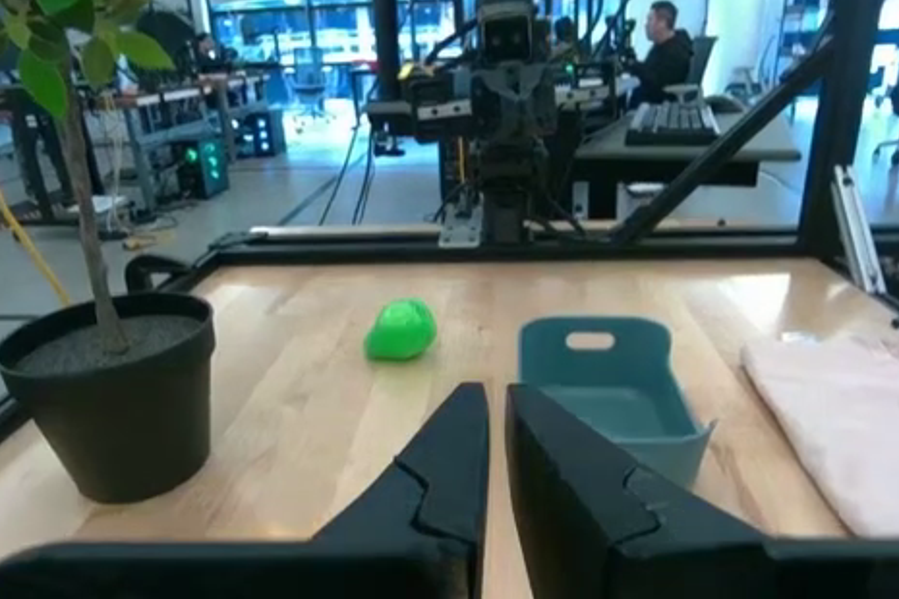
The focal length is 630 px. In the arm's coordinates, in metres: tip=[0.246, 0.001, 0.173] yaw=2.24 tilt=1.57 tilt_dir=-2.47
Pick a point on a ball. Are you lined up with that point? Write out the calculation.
Ball: at (401, 331)
Spot straight below the gripper: below the image
Offset right in the image ≈ -0.051 m
Offset up in the image ≈ 0.373 m
Image right, in the arm's axes = (cos(yaw), sin(yaw)) = (cos(2.24), sin(2.24)) = (-0.620, 0.784)
Image up, in the arm's axes = (-sin(yaw), cos(yaw)) = (-0.784, -0.620)
Move = offset right × image right + offset up × image up = -0.051 × (-0.620, 0.784) + 0.373 × (-0.784, -0.620) = (-0.261, -0.271) m
New position = tip + move = (0.246, 0.001) + (-0.261, -0.271) = (-0.015, -0.270) m
Distance to move = √((-0.261)² + (-0.271)²) = 0.376 m
Lined up (within 0.02 m)? 0.376 ≥ 0.02, so no
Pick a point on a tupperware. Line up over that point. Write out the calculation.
Tupperware: at (609, 389)
Spot straight below the gripper: below the image
Offset right in the image ≈ 0.102 m
Offset up in the image ≈ 0.306 m
Image right, in the arm's axes = (cos(yaw), sin(yaw)) = (cos(2.24), sin(2.24)) = (-0.620, 0.784)
Image up, in the arm's axes = (-sin(yaw), cos(yaw)) = (-0.784, -0.620)
Move = offset right × image right + offset up × image up = 0.102 × (-0.620, 0.784) + 0.306 × (-0.784, -0.620) = (-0.303, -0.110) m
New position = tip + move = (0.246, 0.001) + (-0.303, -0.110) = (-0.057, -0.109) m
Distance to move = √((-0.303)² + (-0.110)²) = 0.322 m
Lined up already (within 0.02 m)? 0.322 ≥ 0.02, so no
